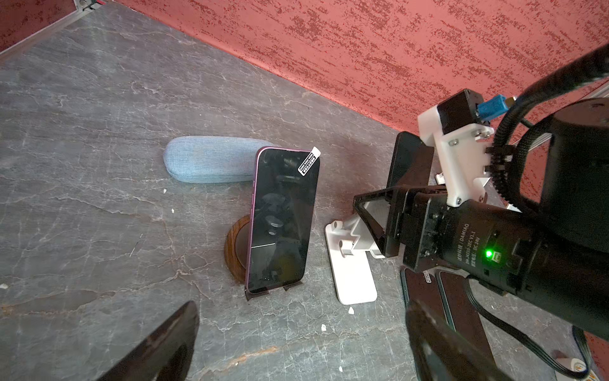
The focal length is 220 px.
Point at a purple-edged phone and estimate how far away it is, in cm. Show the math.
Pixel: (284, 189)
Edges: (276, 287), (289, 149)
Apparent size = sqrt((289 - 276)^2 + (287 - 149)^2) = 139 px
Real size ≈ 14.4 cm
Depth = focal length * real size / apparent size = 220 * 14.4 / 139 = 22.8 cm
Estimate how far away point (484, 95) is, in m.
0.580
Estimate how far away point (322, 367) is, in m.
0.246
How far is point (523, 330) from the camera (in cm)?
41.2
